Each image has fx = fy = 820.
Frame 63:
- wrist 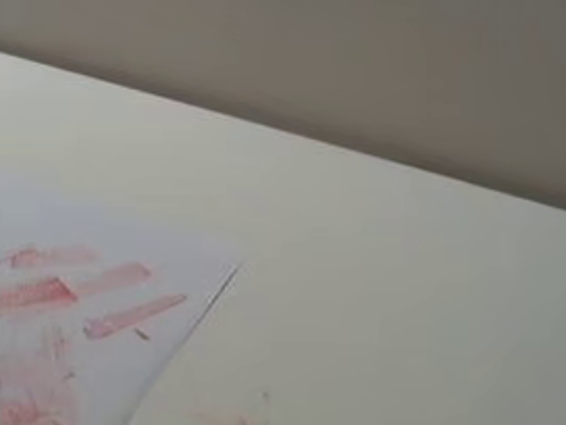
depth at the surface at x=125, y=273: 315 millimeters.
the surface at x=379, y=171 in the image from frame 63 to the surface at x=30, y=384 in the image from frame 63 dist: 196 millimeters.
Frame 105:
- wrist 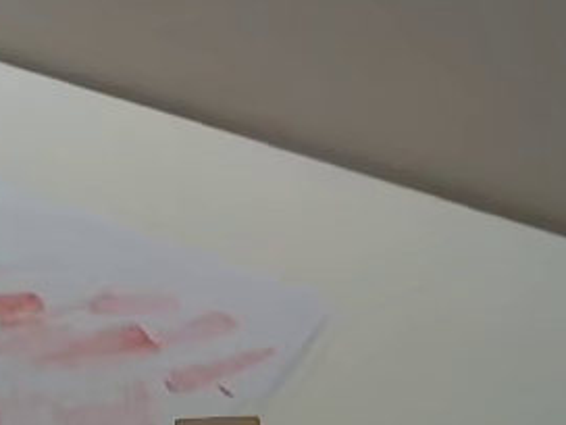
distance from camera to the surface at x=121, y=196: 373 millimeters.
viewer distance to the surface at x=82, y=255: 333 millimeters.
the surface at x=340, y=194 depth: 388 millimeters.
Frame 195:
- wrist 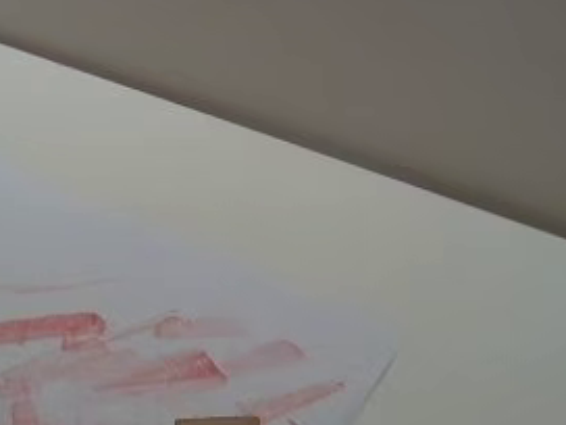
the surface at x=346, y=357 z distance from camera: 300 millimeters.
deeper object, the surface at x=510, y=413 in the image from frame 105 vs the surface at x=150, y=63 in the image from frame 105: The surface at x=150, y=63 in the image from frame 105.
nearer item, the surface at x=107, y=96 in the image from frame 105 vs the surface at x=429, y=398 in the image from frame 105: The surface at x=429, y=398 in the image from frame 105.
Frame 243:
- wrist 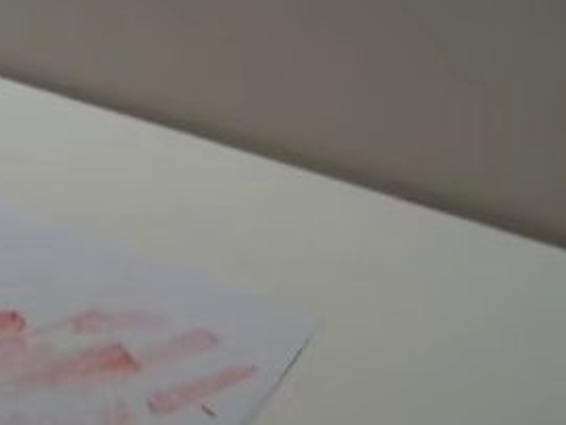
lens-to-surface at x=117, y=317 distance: 308 millimeters.
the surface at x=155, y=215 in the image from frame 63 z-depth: 348 millimeters.
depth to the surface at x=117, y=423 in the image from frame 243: 264 millimeters.
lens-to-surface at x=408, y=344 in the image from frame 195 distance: 308 millimeters.
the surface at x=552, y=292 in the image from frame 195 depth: 340 millimeters.
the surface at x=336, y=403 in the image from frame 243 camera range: 283 millimeters.
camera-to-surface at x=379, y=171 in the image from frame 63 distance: 391 millimeters.
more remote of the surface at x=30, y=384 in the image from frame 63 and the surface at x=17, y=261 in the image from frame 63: The surface at x=17, y=261 in the image from frame 63.
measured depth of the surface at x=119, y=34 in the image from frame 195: 444 millimeters.
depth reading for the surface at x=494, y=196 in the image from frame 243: 376 millimeters.
